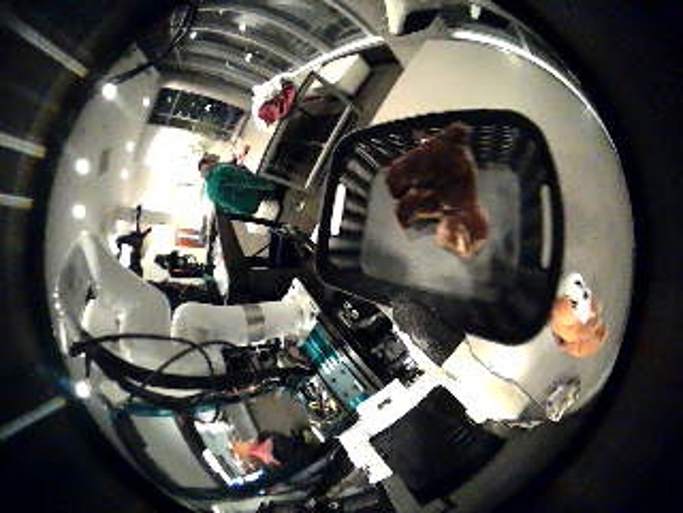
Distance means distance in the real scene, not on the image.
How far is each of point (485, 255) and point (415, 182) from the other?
0.184 m

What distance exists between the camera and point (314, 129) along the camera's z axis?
1.659m

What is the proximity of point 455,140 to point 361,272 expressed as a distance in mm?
322

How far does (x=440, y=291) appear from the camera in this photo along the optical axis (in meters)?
0.272

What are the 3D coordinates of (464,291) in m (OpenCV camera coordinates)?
(0.229, 0.071, 0.243)

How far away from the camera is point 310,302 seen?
420 mm

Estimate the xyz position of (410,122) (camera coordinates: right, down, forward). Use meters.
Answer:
(0.116, -0.211, 0.200)

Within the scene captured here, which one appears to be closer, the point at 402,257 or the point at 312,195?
the point at 402,257

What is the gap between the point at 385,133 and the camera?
0.805 feet

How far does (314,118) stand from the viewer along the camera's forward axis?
5.547 ft

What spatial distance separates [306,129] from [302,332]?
2349 mm

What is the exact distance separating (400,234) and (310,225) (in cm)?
123.8

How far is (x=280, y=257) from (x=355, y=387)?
1.144m

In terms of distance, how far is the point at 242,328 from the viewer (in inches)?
11.69

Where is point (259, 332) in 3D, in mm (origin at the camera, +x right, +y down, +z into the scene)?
(-187, 185, 326)

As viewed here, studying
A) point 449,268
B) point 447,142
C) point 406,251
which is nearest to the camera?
point 447,142

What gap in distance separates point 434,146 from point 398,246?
213 millimetres

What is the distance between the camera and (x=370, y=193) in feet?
1.284

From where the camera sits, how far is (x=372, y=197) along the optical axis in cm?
38.7

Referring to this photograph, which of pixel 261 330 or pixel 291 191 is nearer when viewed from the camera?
pixel 261 330

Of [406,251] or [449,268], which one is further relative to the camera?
[406,251]

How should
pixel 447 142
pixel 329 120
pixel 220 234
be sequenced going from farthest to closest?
pixel 329 120, pixel 220 234, pixel 447 142

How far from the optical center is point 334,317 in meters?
0.404
